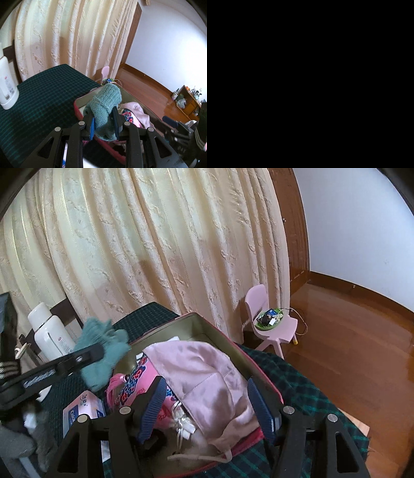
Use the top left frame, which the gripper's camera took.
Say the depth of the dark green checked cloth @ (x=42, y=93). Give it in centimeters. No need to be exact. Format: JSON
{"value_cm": 25}
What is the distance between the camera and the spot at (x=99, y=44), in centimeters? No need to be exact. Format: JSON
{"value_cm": 77}
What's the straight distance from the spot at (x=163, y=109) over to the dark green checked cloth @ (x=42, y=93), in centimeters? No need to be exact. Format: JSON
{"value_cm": 214}
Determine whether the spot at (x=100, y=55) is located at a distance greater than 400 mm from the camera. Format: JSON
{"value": true}
